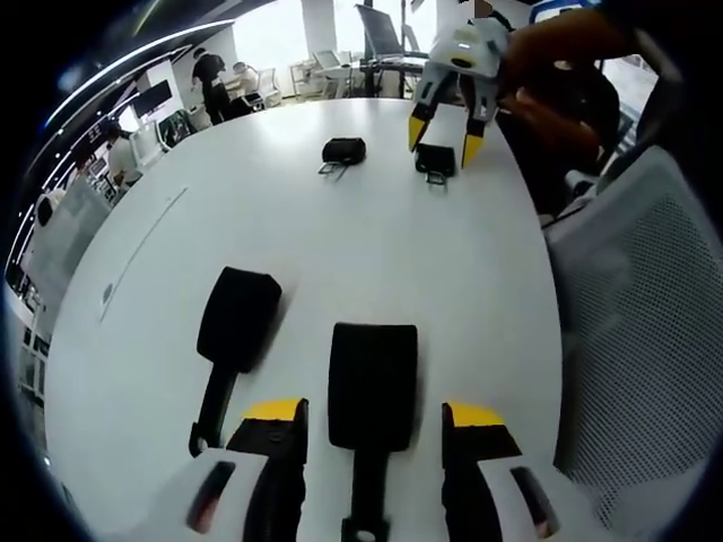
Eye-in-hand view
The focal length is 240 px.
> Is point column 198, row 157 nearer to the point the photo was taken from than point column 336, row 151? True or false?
False.
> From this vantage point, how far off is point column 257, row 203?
About 25.1 centimetres.
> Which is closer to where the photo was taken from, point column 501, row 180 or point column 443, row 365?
Point column 443, row 365.
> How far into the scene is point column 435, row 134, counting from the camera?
About 32.6 centimetres.
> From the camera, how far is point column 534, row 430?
About 11.6 centimetres.
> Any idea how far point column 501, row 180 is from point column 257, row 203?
About 30.6 centimetres.
